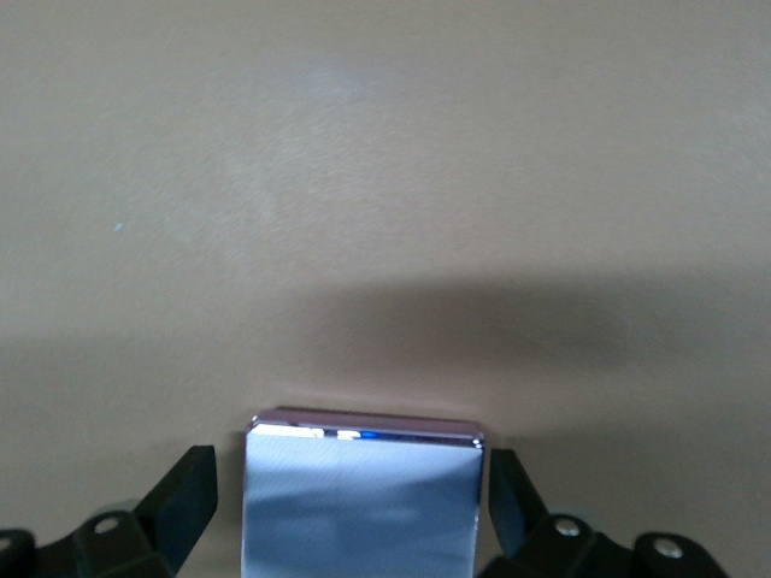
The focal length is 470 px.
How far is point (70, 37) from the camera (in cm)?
15.5
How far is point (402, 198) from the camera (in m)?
0.15
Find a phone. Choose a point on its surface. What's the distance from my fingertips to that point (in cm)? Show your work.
Where the fingertips would meet: at (357, 460), depth ≈ 16.4 cm
Phone: at (354, 494), depth ≈ 14.4 cm
Ahead = object depth - fingertip depth = 14.4 - 16.4 = -2.0 cm
Right of the fingertips ≈ 0.0 cm
Down from the fingertips ≈ 0.3 cm
Total distance = sqrt(ahead^2 + right^2 + down^2) = sqrt((-2.0)^2 + 0.0^2 + 0.3^2) = 2.0 cm
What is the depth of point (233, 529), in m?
0.17
